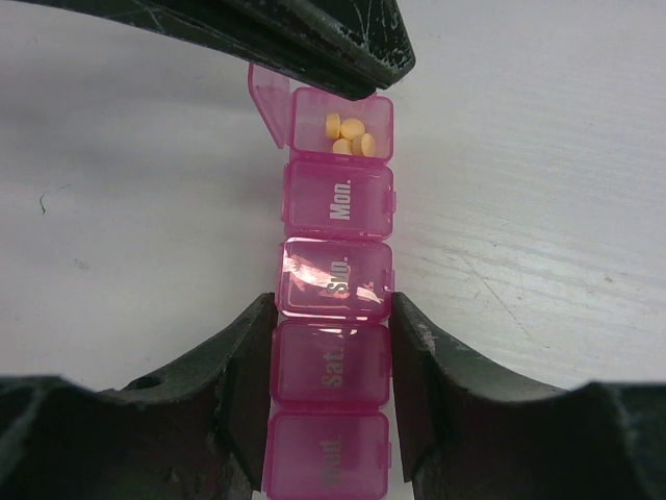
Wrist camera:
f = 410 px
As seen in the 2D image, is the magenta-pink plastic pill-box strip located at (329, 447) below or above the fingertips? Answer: In the 2D image, the magenta-pink plastic pill-box strip located at (329, 447) is below the fingertips.
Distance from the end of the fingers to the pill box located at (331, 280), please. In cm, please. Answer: That's about 1.7 centimetres.
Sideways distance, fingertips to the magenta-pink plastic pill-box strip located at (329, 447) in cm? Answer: For the magenta-pink plastic pill-box strip: 0.1 centimetres left.
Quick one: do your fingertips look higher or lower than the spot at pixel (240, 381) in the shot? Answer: In the shot, the fingertips appear higher than the spot at pixel (240, 381).
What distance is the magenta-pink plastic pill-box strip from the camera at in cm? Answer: I'd say 12.6 centimetres.
